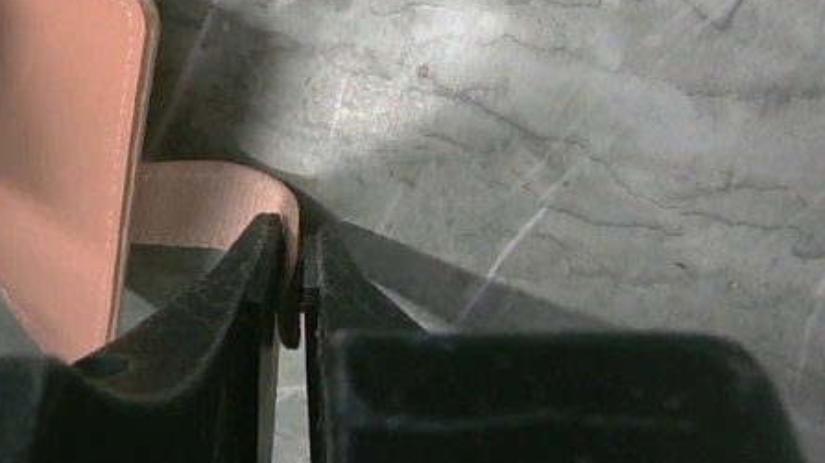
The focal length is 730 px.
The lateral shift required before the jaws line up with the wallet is 5 cm to the left.
